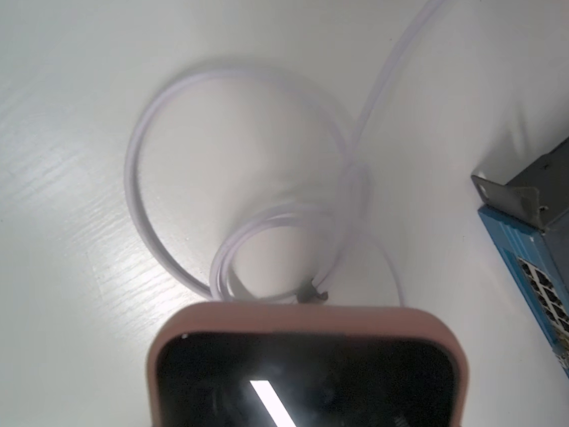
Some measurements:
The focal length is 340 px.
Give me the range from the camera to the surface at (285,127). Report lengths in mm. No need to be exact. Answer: 170
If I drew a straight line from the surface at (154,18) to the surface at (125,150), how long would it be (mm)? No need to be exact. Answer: 55
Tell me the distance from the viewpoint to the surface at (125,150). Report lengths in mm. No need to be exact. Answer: 166
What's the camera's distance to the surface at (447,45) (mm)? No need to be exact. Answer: 166
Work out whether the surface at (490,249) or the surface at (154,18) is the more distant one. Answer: surface at (490,249)
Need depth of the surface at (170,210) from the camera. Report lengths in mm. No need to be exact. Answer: 175
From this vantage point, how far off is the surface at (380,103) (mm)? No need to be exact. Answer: 171
